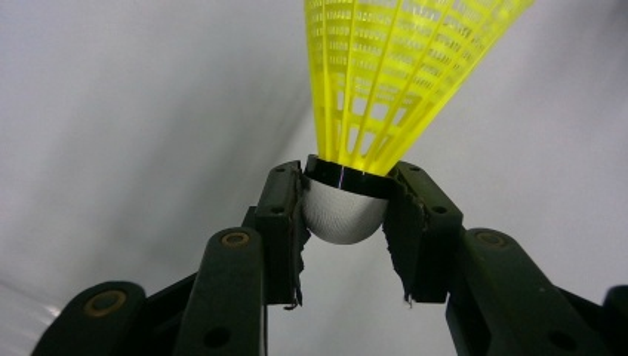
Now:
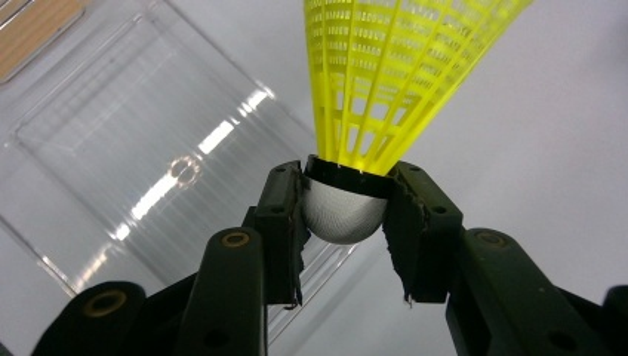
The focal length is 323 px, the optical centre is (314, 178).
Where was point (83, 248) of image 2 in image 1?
out of view
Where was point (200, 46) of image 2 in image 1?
out of view
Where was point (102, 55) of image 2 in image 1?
out of view
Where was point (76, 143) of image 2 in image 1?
out of view
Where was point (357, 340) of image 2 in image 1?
out of view
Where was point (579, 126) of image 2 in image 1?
[518, 184]
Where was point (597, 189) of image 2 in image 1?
[552, 263]
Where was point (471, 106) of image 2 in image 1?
hidden
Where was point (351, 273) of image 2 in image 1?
out of view
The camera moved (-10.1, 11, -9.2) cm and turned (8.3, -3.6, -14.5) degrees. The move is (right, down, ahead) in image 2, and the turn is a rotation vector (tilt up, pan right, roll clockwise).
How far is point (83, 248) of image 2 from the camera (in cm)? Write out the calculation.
Match in image 1: out of view, so can't triangulate
Depth by eye ≈ 25.1 cm
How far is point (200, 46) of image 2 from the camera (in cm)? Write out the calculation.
Match in image 1: out of view, so can't triangulate
Depth by eye ≈ 27.0 cm
